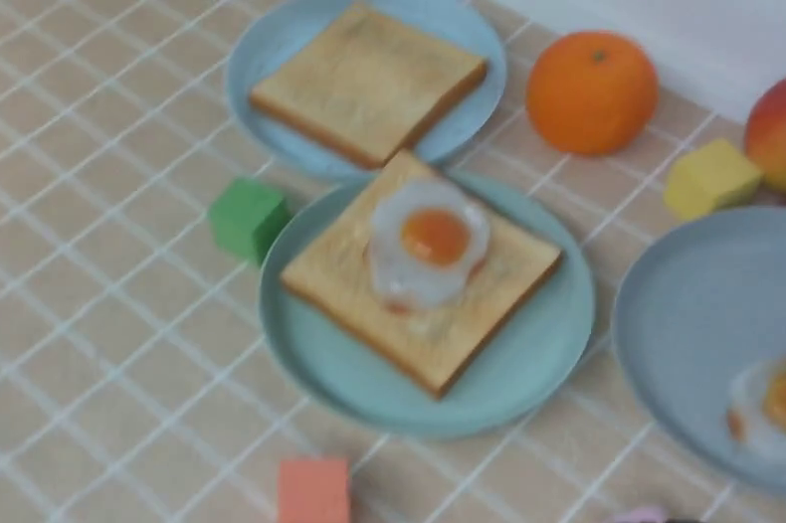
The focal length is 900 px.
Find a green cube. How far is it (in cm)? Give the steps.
Location: (252, 207)
Edge pixels: (225, 250), (268, 185)
Span in the image = sqrt((268 - 225)**2 + (250 - 185)**2) = 78 px
Real span ~ 4.7 cm
Depth = focal length * real span / span in the image = 900 * 4.7 / 78 = 54.2 cm
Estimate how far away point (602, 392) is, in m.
0.487
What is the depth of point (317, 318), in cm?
52.5
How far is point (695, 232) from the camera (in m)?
0.518
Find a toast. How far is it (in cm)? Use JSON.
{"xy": [366, 87], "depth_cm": 59.9}
